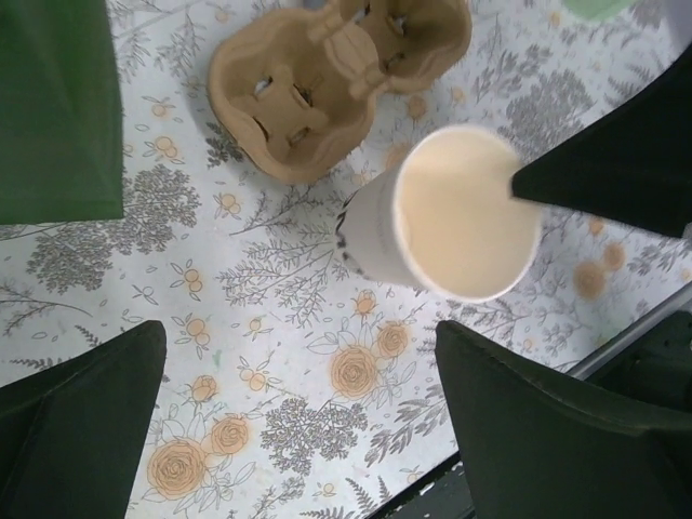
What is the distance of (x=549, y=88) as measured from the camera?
46.4 cm

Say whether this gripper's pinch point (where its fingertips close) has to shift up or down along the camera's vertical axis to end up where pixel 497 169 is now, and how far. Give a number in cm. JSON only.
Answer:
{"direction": "up", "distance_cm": 6.9}

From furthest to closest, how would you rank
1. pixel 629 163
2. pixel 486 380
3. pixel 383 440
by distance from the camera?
1. pixel 383 440
2. pixel 629 163
3. pixel 486 380

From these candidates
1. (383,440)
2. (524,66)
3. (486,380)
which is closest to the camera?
(486,380)

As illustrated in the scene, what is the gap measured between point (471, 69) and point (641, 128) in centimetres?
25.2

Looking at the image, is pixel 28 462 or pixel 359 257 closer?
pixel 28 462

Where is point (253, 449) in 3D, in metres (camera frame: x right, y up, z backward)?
(-0.069, -0.140, -0.336)

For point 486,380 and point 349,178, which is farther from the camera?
point 349,178

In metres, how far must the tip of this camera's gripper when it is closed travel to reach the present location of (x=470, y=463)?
0.062

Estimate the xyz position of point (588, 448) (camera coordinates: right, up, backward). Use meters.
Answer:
(0.036, -0.028, -0.072)

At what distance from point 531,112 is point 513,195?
0.243m

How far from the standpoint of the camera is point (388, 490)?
37.7 centimetres

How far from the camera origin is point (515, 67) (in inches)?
17.66

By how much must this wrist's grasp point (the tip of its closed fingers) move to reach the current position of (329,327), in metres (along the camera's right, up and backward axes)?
(0.000, -0.032, -0.215)

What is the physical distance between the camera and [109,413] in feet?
0.334

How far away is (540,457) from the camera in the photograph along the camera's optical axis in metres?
0.086

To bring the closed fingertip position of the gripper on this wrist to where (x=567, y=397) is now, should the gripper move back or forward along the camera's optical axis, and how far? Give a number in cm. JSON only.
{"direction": "back", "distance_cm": 6.3}

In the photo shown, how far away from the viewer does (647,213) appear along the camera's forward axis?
0.212m

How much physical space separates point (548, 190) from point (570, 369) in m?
0.285

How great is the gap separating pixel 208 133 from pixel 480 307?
27.1cm

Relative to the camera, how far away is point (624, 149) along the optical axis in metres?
0.214

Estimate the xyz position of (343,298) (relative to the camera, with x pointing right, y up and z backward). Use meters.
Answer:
(-0.003, -0.031, -0.369)

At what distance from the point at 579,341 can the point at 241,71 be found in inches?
15.32

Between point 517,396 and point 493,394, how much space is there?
0.012m

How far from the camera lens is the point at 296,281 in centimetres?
35.5

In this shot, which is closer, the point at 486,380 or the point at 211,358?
the point at 486,380

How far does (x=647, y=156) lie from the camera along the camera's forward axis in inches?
8.21
